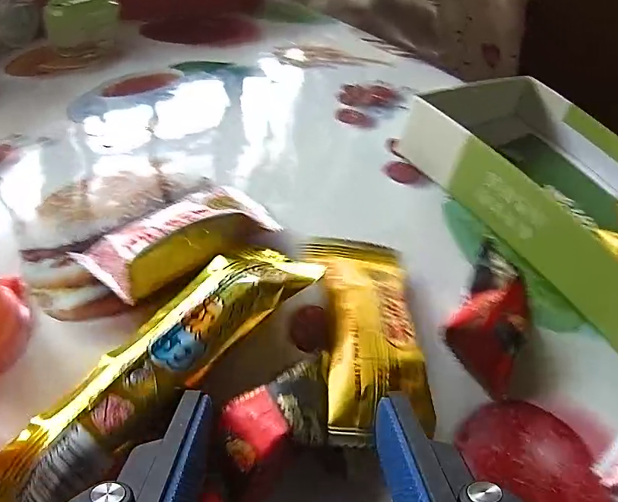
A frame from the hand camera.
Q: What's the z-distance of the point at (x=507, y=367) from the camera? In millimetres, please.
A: 154
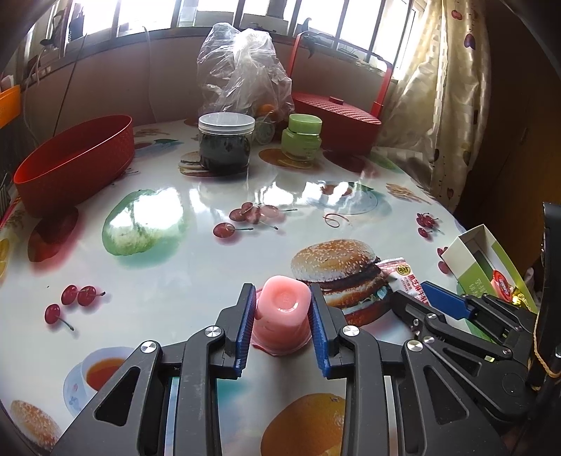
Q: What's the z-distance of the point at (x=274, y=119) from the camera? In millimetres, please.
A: 324
